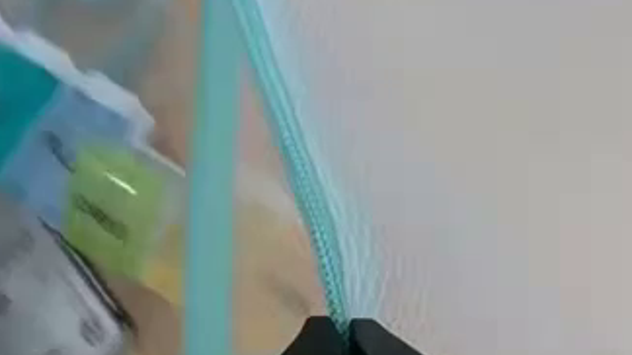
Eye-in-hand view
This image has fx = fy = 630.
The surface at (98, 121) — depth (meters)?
I'd say 0.227 m.

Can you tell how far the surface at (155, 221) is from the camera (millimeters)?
Depth: 229 mm.

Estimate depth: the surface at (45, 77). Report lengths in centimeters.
Estimated at 22.7 cm.

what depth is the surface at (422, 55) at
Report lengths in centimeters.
26.4 cm from the camera.

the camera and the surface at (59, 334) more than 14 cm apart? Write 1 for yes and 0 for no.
1

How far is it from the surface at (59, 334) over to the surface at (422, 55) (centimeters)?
That's roughly 18.3 cm.

